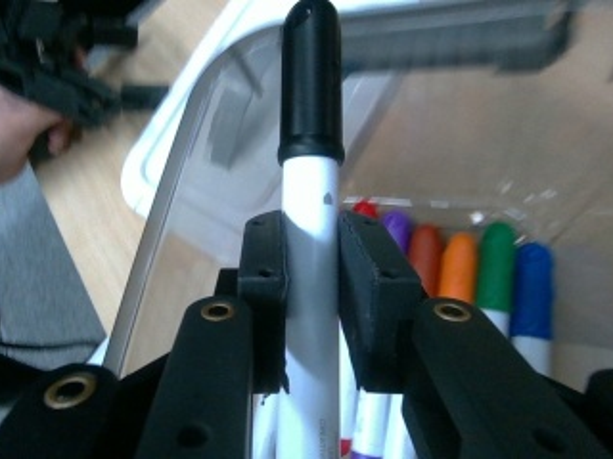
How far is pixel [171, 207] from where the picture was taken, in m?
0.154 metres

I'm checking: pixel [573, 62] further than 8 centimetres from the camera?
Yes

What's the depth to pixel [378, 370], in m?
0.079 metres

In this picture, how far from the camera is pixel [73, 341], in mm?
1074 millimetres

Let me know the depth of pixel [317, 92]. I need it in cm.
10.3 centimetres

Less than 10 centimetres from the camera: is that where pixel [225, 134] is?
No

